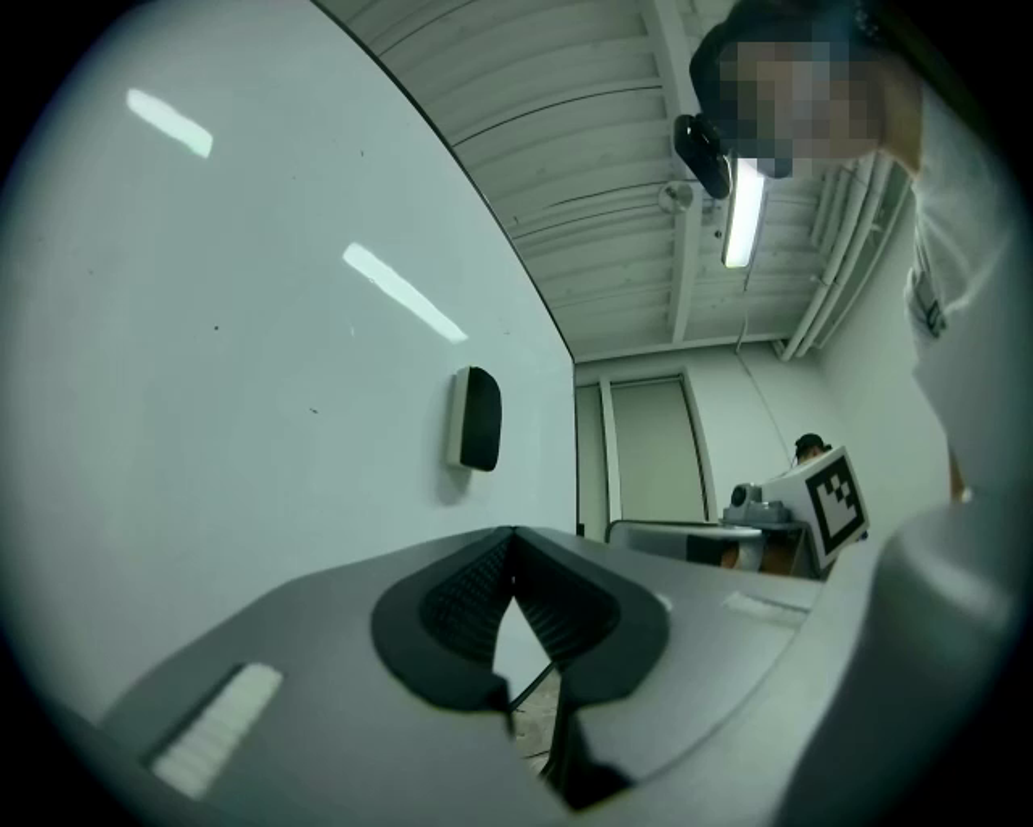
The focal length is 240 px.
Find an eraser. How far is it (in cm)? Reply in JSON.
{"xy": [476, 419], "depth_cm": 25.1}
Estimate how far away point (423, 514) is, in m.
0.198
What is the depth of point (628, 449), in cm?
190.6
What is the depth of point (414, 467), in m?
0.198
